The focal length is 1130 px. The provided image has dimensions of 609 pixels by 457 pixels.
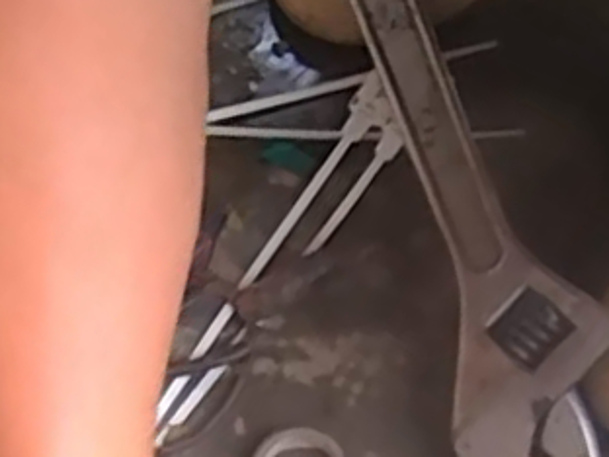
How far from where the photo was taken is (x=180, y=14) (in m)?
0.35

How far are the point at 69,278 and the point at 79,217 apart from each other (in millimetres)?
18

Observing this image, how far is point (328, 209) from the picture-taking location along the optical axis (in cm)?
62.0

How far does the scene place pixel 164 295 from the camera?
0.36 metres

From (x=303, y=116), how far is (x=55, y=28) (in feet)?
1.06

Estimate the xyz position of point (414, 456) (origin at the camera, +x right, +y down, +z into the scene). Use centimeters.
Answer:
(5.5, 11.2, 56.4)

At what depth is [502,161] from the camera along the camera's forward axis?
2.077 feet

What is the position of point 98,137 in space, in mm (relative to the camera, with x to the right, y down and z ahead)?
(-62, -27, 339)

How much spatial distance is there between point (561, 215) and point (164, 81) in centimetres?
32.5

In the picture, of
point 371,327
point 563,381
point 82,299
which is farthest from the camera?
point 371,327

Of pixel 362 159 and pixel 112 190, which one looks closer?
pixel 112 190

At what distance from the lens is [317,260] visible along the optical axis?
23.69 inches

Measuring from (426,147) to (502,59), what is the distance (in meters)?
0.11

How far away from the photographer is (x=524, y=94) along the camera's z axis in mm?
648

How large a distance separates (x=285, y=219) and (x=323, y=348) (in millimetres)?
76

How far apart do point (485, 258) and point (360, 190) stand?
0.307 ft

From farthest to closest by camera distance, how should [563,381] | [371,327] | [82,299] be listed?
[371,327]
[563,381]
[82,299]

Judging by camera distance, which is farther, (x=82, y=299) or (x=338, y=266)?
(x=338, y=266)

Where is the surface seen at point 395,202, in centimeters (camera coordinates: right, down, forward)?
(5.0, -1.4, 62.0)

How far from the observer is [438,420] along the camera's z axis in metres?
0.57

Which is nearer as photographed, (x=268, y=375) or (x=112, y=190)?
(x=112, y=190)

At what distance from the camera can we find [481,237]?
56.5 cm

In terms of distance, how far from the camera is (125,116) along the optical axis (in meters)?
0.34
